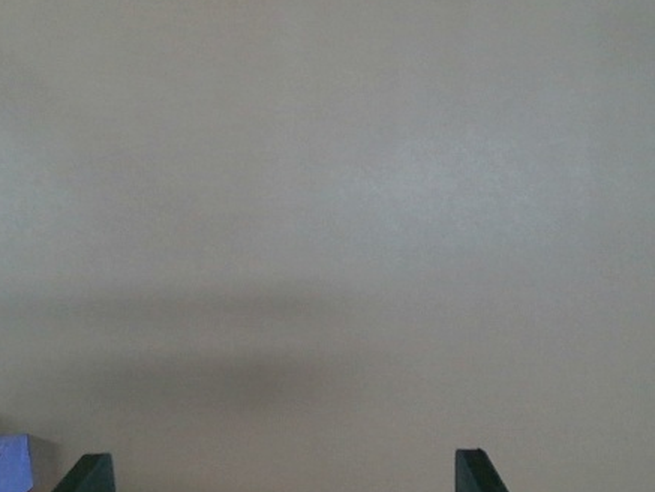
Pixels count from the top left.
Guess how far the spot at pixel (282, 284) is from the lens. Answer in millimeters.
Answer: 609 millimeters
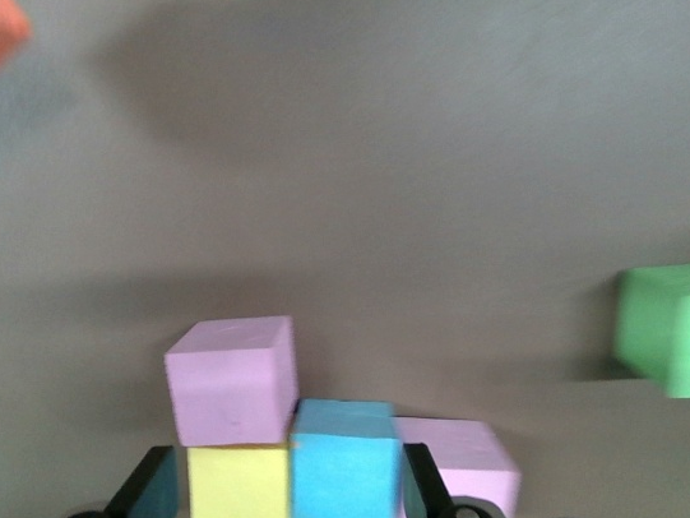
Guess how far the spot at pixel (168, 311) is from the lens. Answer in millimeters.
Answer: 333 millimeters
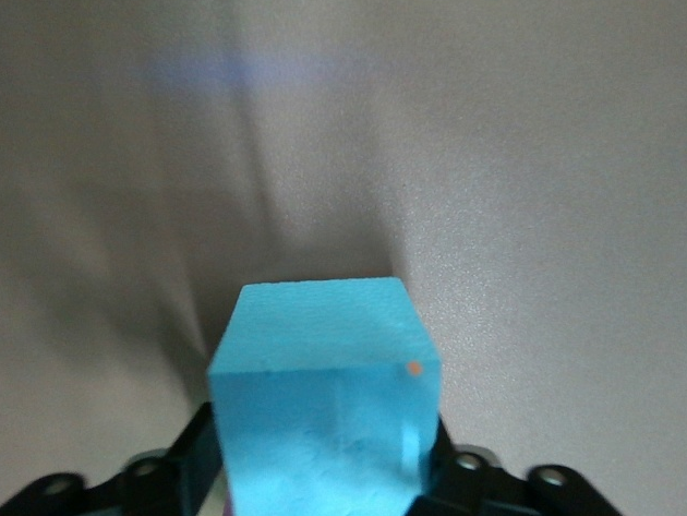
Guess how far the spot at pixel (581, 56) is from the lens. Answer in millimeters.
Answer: 147 millimeters
